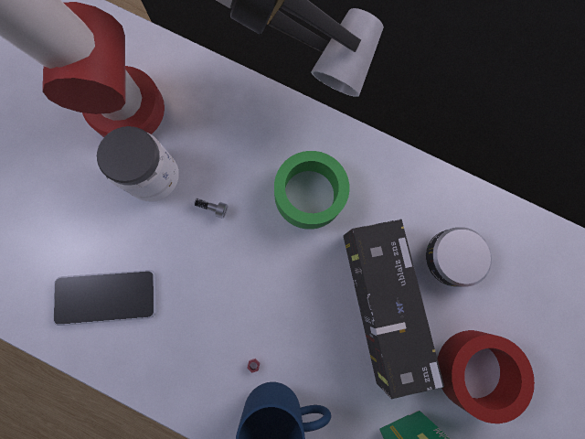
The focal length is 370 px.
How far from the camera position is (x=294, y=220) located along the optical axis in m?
0.51

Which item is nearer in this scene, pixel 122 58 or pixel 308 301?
pixel 122 58

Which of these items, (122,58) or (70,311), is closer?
(122,58)

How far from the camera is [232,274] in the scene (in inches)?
21.18

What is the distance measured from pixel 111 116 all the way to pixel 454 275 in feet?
1.76

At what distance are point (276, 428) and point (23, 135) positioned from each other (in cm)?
57.2

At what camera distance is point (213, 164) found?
0.57 metres

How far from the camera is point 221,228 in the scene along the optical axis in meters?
0.55

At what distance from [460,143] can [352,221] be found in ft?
2.07

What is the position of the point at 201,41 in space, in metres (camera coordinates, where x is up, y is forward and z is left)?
(0.562, 1.161, 0.288)

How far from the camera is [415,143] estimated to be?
112.7 centimetres

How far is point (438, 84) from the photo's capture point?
0.84 m

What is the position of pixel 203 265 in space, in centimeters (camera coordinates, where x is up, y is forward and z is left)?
(-6.8, 53.9, 13.1)

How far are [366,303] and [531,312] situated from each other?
26.5 centimetres

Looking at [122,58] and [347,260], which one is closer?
[122,58]

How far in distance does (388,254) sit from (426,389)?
16.9 cm

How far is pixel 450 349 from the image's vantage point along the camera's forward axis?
0.51 m

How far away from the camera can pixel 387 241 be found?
1.578ft

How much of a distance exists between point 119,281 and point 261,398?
0.26m

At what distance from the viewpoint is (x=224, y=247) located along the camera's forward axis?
1.786 ft

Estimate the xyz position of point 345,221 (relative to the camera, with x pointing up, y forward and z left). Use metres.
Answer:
(-0.003, 0.557, -0.080)
